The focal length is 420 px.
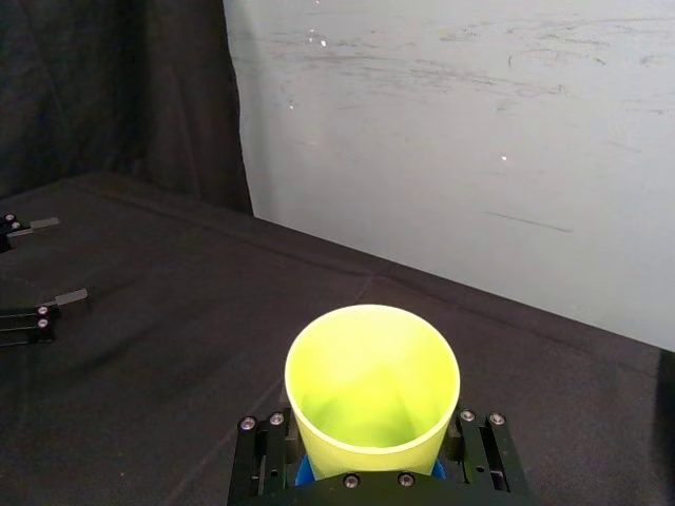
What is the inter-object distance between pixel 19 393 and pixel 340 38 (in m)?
0.618

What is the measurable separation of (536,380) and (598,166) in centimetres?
35.0

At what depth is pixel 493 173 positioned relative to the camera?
0.613m

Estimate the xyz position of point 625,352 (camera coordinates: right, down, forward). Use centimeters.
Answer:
(23.2, 7.6, 33.5)

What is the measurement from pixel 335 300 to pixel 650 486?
0.872ft

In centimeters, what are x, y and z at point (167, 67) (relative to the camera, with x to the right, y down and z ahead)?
(-30.4, -33.5, 71.9)

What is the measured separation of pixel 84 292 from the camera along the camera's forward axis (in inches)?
11.04

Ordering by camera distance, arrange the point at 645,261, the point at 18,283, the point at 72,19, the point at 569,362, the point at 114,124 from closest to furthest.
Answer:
1. the point at 569,362
2. the point at 18,283
3. the point at 645,261
4. the point at 72,19
5. the point at 114,124

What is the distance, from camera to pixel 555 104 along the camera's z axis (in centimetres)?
52.4

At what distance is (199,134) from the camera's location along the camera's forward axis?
77.1 cm

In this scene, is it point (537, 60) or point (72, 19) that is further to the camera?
point (72, 19)

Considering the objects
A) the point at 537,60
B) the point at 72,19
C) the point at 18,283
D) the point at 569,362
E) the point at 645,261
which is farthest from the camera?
the point at 72,19

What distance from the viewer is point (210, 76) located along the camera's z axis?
71.1 centimetres

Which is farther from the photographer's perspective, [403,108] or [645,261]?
[403,108]

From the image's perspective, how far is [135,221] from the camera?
0.560m

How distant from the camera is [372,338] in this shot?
0.567ft

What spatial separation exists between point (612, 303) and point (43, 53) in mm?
904

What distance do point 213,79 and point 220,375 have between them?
1.865 feet

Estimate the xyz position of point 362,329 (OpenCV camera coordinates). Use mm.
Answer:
(9, 29, 172)

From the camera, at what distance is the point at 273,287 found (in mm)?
428

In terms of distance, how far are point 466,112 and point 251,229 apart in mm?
347

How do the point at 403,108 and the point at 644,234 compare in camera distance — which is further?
the point at 403,108

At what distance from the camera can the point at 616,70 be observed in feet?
1.548
